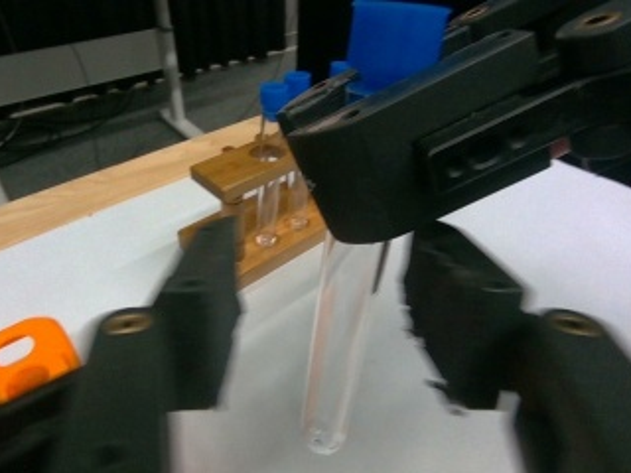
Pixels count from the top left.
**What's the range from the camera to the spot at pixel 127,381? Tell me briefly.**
Looking through the camera, the spot at pixel 127,381 is about 0.06 metres away.

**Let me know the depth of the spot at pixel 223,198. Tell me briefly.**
The depth of the spot at pixel 223,198 is 0.24 metres.

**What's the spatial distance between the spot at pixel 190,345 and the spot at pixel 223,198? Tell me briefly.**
Going straight from the spot at pixel 190,345 to the spot at pixel 223,198 covers 0.17 metres.

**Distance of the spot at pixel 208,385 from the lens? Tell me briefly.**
Looking through the camera, the spot at pixel 208,385 is about 0.09 metres away.

